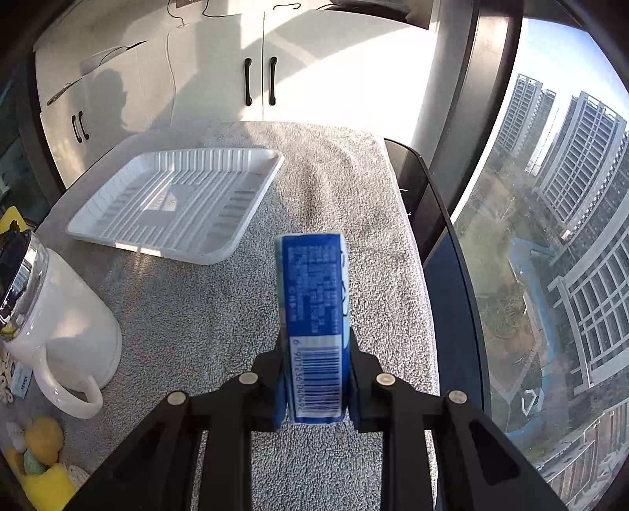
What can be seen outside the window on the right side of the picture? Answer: Tall buildings
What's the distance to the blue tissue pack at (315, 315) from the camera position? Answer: Approx. 78 millimetres
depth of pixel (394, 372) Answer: Approx. 158 millimetres
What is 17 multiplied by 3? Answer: 51
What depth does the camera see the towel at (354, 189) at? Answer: Approx. 291 millimetres
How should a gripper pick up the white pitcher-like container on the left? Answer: Grip it firmly by its handle and keep it upright.
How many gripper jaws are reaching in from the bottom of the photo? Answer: Two
